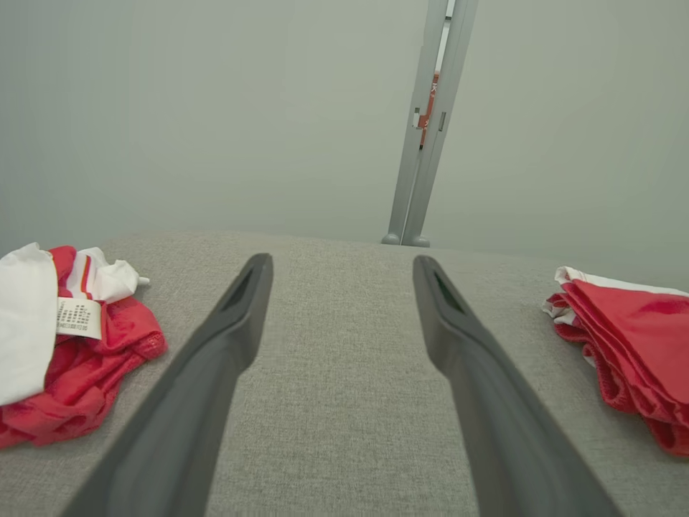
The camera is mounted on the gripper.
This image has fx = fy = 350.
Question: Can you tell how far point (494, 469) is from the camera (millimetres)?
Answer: About 59 millimetres.

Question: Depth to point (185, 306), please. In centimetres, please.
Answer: About 30.2 centimetres.

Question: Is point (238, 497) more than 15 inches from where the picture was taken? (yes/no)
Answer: No.

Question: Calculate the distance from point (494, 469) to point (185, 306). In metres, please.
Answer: About 0.293 metres.

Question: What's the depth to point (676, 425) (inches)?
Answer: About 8.5 inches.

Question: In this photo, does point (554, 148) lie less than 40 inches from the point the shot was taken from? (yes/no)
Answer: Yes.

